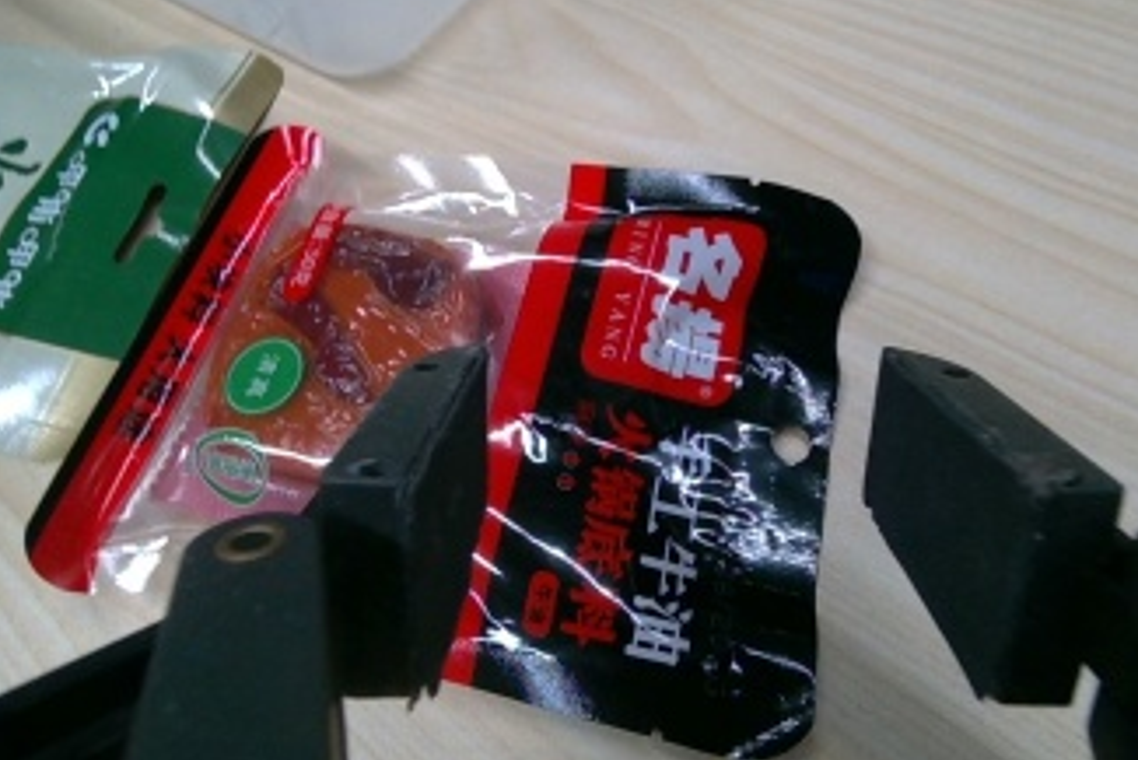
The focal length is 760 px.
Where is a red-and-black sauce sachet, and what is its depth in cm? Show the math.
Position in the image: (565, 450)
Endpoints: (517, 428), (824, 484)
Size in pixels = √((824 − 517)² + (484 − 428)²) = 312 px
Real size ≈ 6.1 cm
Distance = focal length × real size / size in pixels = 760 × 6.1 / 312 = 14.9 cm
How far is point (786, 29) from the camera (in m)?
0.21
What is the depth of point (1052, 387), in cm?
15.6
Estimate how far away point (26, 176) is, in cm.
20.8
